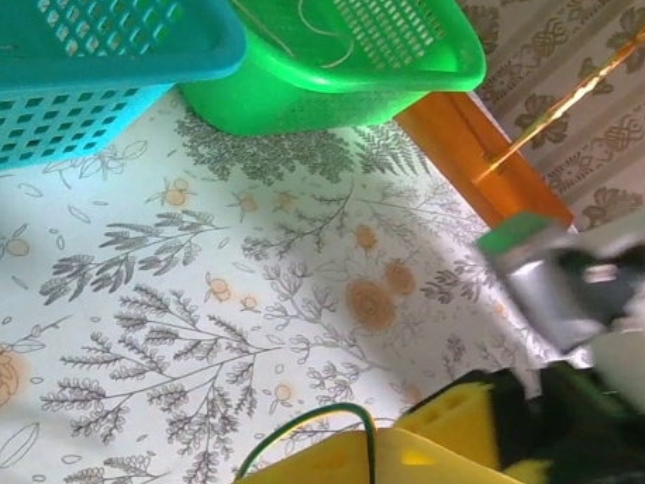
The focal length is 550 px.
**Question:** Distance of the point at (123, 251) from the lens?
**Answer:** That's 11.6 in.

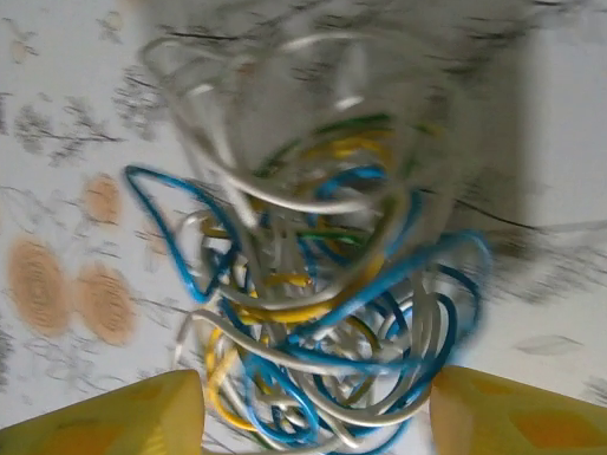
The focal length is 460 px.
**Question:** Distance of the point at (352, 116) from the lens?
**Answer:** That's 4.2 in.

